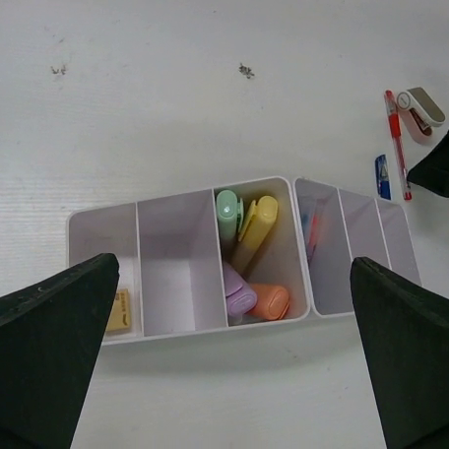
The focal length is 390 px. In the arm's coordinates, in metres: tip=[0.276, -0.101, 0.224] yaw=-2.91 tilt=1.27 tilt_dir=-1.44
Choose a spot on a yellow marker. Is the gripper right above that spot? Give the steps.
Yellow marker: pixel (262, 213)
Spot straight below the gripper: (166, 319)
Gap right in the picture ≈ 0.045 m
Gap up in the picture ≈ 0.060 m
Picture right, in the arm's axes = (cos(yaw), sin(yaw)) = (cos(-2.91), sin(-2.91)) = (-0.973, -0.230)
Picture up, in the arm's axes = (-sin(yaw), cos(yaw)) = (0.230, -0.973)
Move = gap right · picture right + gap up · picture up = 0.045 · (-0.973, -0.230) + 0.060 · (0.230, -0.973) = (-0.030, -0.069) m
Goal = tip + move = (0.276, -0.101) + (-0.030, -0.069) = (0.246, -0.170) m
Distance to move = √((-0.030)² + (-0.069)²) = 0.075 m
Lined up (within 0.02 m)? 0.075 ≥ 0.02, so no
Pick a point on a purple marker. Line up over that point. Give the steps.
Purple marker: pixel (240, 295)
Spot straight below the gripper: (166, 319)
Gap right in the picture ≈ 0.033 m
Gap up in the picture ≈ 0.006 m
Picture right, in the arm's axes = (cos(yaw), sin(yaw)) = (cos(-2.91), sin(-2.91)) = (-0.973, -0.230)
Picture up, in the arm's axes = (-sin(yaw), cos(yaw)) = (0.230, -0.973)
Move = gap right · picture right + gap up · picture up = 0.033 · (-0.973, -0.230) + 0.006 · (0.230, -0.973) = (-0.031, -0.013) m
Goal = tip + move = (0.276, -0.101) + (-0.031, -0.013) = (0.245, -0.114) m
Distance to move = √((-0.031)² + (-0.013)²) = 0.034 m
Lined up to begin with (within 0.02 m)? 0.034 ≥ 0.02, so no
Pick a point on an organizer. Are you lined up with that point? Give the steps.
Organizer: pixel (163, 239)
Spot straight below the gripper: (166, 319)
Gap right in the picture ≈ -0.009 m
Gap up in the picture ≈ 0.070 m
Picture right, in the arm's axes = (cos(yaw), sin(yaw)) = (cos(-2.91), sin(-2.91)) = (-0.973, -0.230)
Picture up, in the arm's axes = (-sin(yaw), cos(yaw)) = (0.230, -0.973)
Move = gap right · picture right + gap up · picture up = -0.009 · (-0.973, -0.230) + 0.070 · (0.230, -0.973) = (0.025, -0.066) m
Goal = tip + move = (0.276, -0.101) + (0.025, -0.066) = (0.301, -0.167) m
Distance to move = √(0.025² + (-0.066)²) = 0.071 m
Lined up (within 0.02 m)? 0.071 ≥ 0.02, so no
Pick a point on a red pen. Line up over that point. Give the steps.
Red pen: pixel (391, 104)
Spot straight below the gripper: (166, 319)
Gap right in the picture ≈ 0.259 m
Gap up in the picture ≈ 0.275 m
Picture right, in the arm's axes = (cos(yaw), sin(yaw)) = (cos(-2.91), sin(-2.91)) = (-0.973, -0.230)
Picture up, in the arm's axes = (-sin(yaw), cos(yaw)) = (0.230, -0.973)
Move = gap right · picture right + gap up · picture up = 0.259 · (-0.973, -0.230) + 0.275 · (0.230, -0.973) = (-0.189, -0.327) m
Goal = tip + move = (0.276, -0.101) + (-0.189, -0.327) = (0.087, -0.428) m
Distance to move = √((-0.189)² + (-0.327)²) = 0.378 m
Lined up to begin with (within 0.02 m)? 0.378 ≥ 0.02, so no
